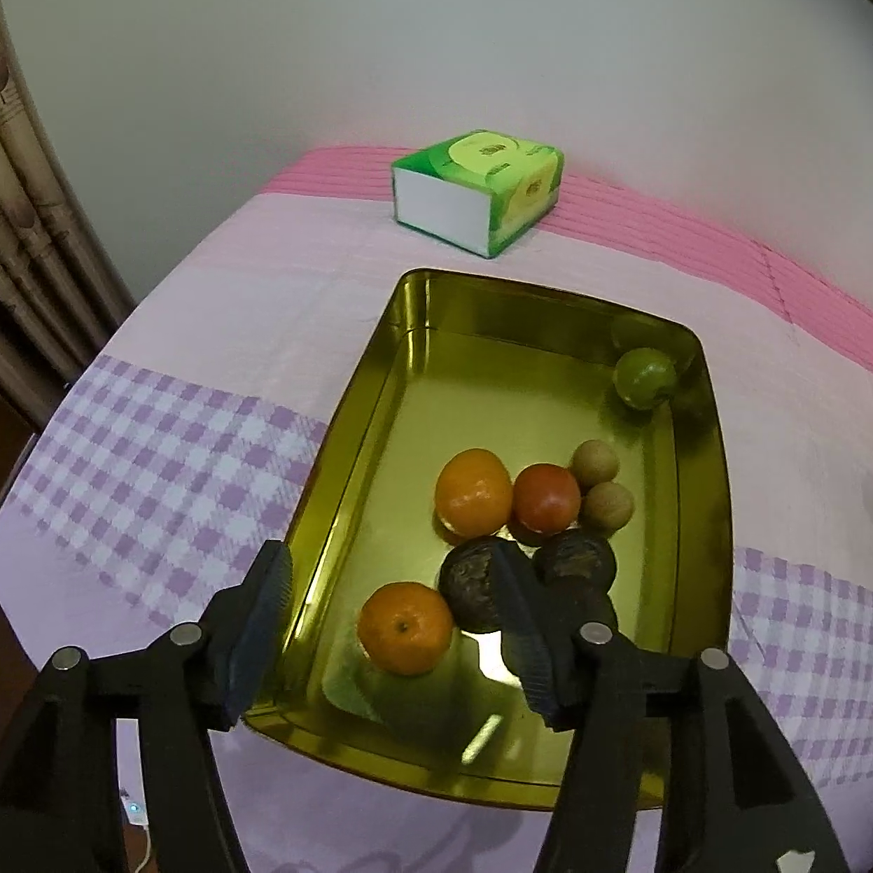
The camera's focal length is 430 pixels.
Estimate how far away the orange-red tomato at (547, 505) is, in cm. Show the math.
Physical size ≈ 3.1 cm
Edges: (547, 463), (547, 534)
Size in the image = 534 - 463 = 71 px
Depth = focal length * physical size / size in the image = 430 * 3.1 / 71 = 18.8 cm
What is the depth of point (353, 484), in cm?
20.8
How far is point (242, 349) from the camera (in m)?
0.269
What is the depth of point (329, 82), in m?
0.384
